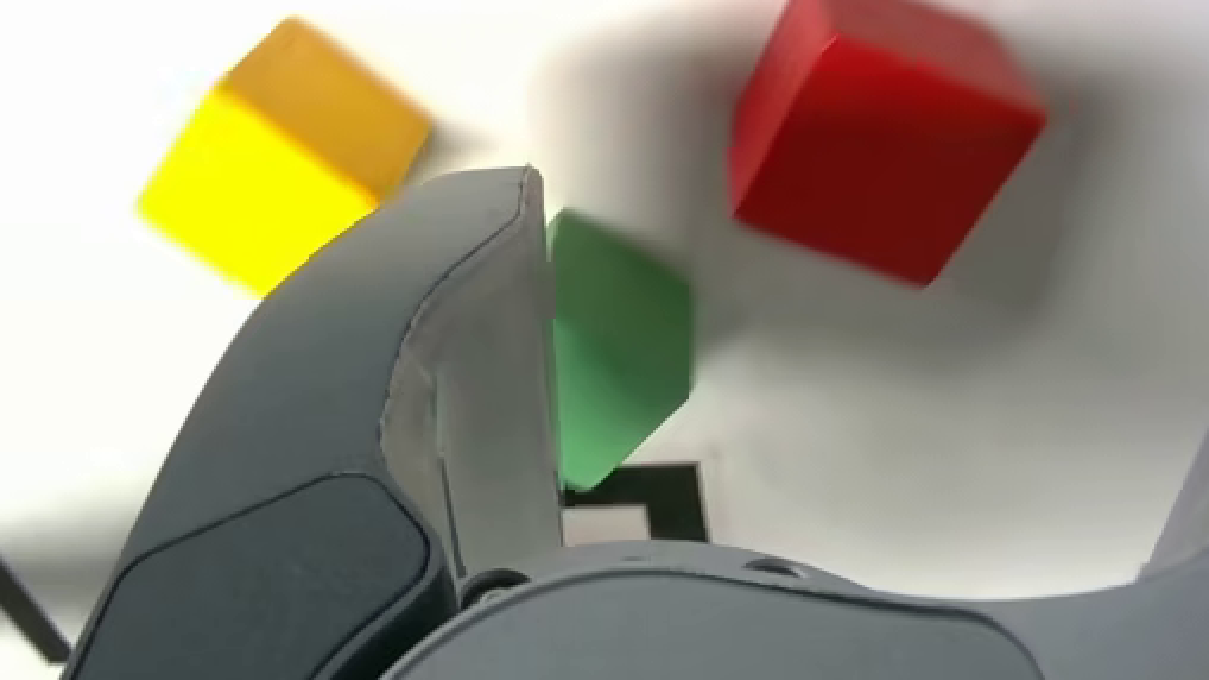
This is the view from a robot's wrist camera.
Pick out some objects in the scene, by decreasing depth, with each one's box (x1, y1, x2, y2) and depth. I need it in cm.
1. green cube: [549, 212, 694, 490]; 20.3 cm
2. yellow cube: [138, 19, 430, 295]; 18.0 cm

